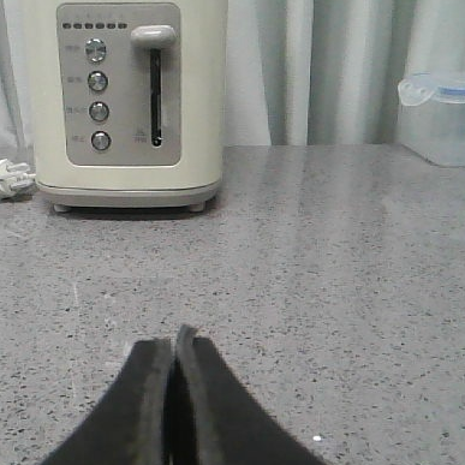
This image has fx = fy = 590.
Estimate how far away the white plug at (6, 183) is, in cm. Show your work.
Physical size ≈ 3.2 cm
Edge pixels: (6, 159), (6, 197)
Size in the image = 197 - 159 = 38 px
Distance = focal length * physical size / size in the image = 590 * 3.2 / 38 = 49.7 cm
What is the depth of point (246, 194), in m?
0.513
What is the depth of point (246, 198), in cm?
50.3
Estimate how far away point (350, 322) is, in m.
0.308
